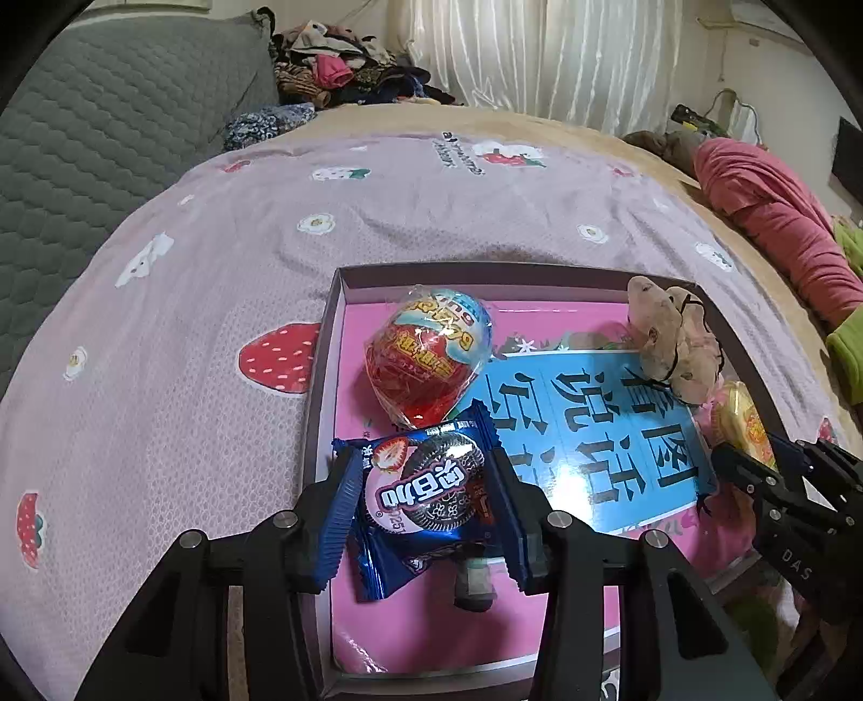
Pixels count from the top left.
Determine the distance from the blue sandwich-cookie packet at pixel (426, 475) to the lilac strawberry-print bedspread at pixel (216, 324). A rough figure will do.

19 centimetres.

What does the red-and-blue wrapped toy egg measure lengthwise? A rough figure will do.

7 centimetres.

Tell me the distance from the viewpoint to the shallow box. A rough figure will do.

21 centimetres.

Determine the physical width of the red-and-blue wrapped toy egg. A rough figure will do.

5 centimetres.

